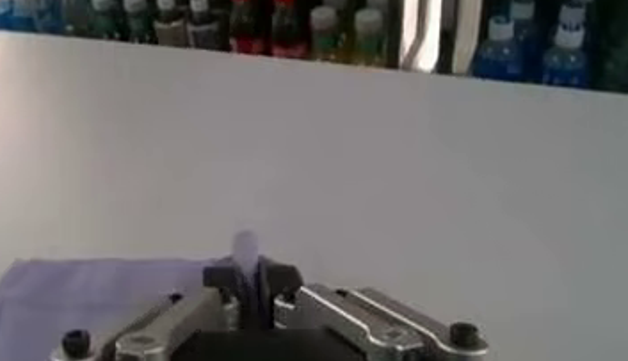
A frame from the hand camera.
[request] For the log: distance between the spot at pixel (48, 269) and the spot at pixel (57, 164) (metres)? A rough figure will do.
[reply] 0.07 m.
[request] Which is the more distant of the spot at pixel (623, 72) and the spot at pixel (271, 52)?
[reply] The spot at pixel (271, 52).
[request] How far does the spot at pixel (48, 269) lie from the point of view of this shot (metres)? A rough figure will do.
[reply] 0.23 m.
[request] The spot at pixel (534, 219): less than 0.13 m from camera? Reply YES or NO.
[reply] NO.
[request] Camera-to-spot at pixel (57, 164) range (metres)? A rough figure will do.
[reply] 0.28 m.
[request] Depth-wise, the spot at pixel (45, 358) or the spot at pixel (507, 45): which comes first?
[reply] The spot at pixel (45, 358).
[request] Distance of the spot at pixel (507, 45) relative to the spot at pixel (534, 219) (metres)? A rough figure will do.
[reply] 0.61 m.
